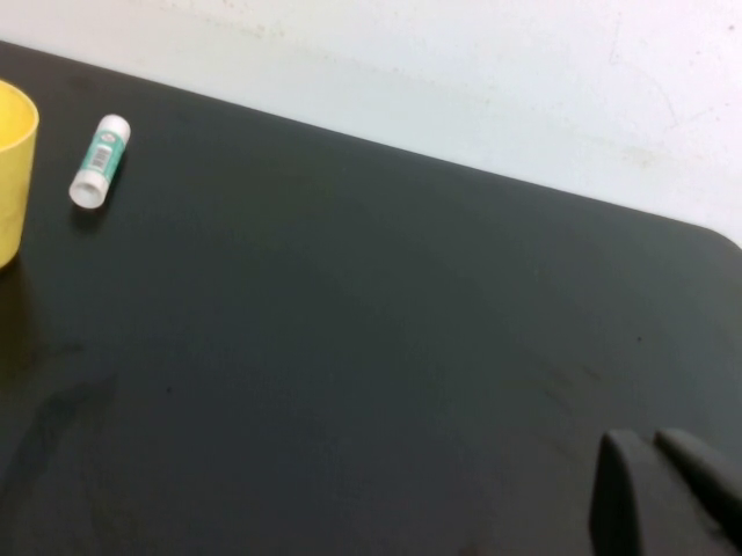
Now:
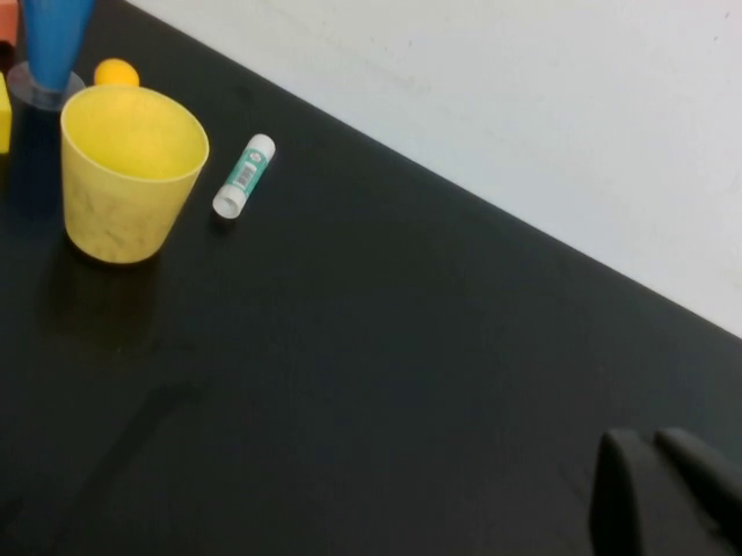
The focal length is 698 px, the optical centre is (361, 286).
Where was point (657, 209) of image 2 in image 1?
[542, 105]
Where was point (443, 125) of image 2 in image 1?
[306, 71]
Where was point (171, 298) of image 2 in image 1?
[42, 301]
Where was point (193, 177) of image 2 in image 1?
[26, 149]
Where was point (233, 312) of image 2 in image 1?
[122, 300]
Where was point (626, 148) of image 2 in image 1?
[495, 49]
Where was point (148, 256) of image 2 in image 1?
[6, 262]
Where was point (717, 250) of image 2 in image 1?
[609, 133]
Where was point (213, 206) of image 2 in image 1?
[71, 197]
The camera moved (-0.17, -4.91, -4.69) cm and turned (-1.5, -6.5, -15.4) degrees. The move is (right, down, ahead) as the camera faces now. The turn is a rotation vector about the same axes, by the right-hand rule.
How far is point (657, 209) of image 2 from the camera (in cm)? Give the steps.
Match in image 1: (542, 105)
Lens distortion: small
With the camera's turn undone = (542, 105) rotated by (1.5, 6.5, 15.4) degrees = (677, 146)
Parallax in y = 146 - 209 = -63 px
Pixels from centre = 146 - 286 = -140 px
Depth = (focal length × move down - pixels from centre × move ahead) / parallax = (698 × (-4.91) - (-140) × (-4.69)) / (-63) = (-3427.18 - 656.6) / (-63) = -4083.78 / (-63) = 64.8 cm
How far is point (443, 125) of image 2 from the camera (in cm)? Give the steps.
Match in image 1: (306, 71)
Lens distortion: small
With the camera's turn undone = (306, 71) rotated by (1.5, 6.5, 15.4) degrees = (446, 54)
Parallax in y = 54 - 125 = -71 px
Pixels from centre = 54 - 286 = -232 px
Depth = (focal length × move down - pixels from centre × move ahead) / parallax = (698 × (-4.91) - (-232) × (-4.69)) / (-71) = (-3427.18 - 1088.08) / (-71) = -4515.26 / (-71) = 63.6 cm
